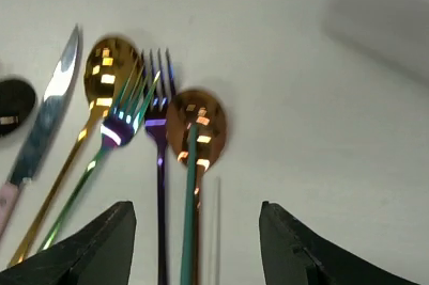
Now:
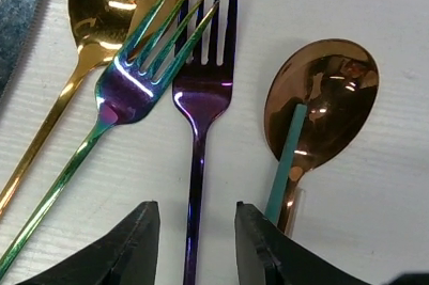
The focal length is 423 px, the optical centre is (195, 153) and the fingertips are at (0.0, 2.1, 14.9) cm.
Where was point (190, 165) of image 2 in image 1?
[156, 175]
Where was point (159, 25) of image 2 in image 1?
[131, 87]
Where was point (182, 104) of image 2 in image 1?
[149, 131]
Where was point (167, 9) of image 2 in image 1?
[133, 78]
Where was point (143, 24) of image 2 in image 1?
[123, 88]
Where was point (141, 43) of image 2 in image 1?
[123, 98]
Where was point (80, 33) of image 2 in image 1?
[90, 99]
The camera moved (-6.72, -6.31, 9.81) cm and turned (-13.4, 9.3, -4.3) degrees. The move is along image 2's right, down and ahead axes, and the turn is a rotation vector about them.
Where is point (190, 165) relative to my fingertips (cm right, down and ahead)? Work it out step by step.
In image 1: (156, 175)
Lens distortion: small
With the camera's turn undone = (156, 175) rotated by (13.4, -9.3, 4.3) degrees = (86, 68)
Disparity in x = 86 − 190 = -104 px
Pixels from centre = 86 − 195 = -109 px
Depth = (focal length × move right − pixels from centre × move ahead) / disparity = (423 × (-6.72) − (-109) × 9.81) / (-104) = (-2842.56 − (-1069.29)) / (-104) = -1773.27 / (-104) = 17.1 cm
Right of the camera = (x − centre x) × depth / focal length = (190 − 195) × 17.1 / 423 = -0.2 cm
Down from the camera = (y − centre y) × depth / focal length = (165 − 153) × 17.1 / 423 = 0.5 cm
Offset = (right, down, depth) − fingertips = (-0.2, 0.5, 17.1) − (0.0, 2.1, 14.9) = (-0.2, -1.6, 2.2) cm
If I closed now, would that point be between the fingertips? no
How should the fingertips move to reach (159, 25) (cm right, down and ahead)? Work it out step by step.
In image 1: (131, 87)
Lens distortion: small
With the camera's turn undone = (131, 87) rotated by (13.4, -9.3, 4.3) degrees = (61, -33)
Disparity in x = 61 − 159 = -98 px
Pixels from centre = 61 − 195 = -134 px
Depth = (focal length × move right − pixels from centre × move ahead) / disparity = (423 × (-6.72) − (-134) × 9.81) / (-98) = (-2842.56 − (-1314.54)) / (-98) = -1528.02 / (-98) = 15.6 cm
Right of the camera = (x − centre x) × depth / focal length = (159 − 195) × 15.6 / 423 = -1.3 cm
Down from the camera = (y − centre y) × depth / focal length = (25 − 153) × 15.6 / 423 = -4.7 cm
Offset = (right, down, depth) − fingertips = (-1.3, -4.7, 15.6) − (0.0, 2.1, 14.9) = (-1.3, -6.8, 0.7) cm
If I closed now, would that point be between the fingertips? no
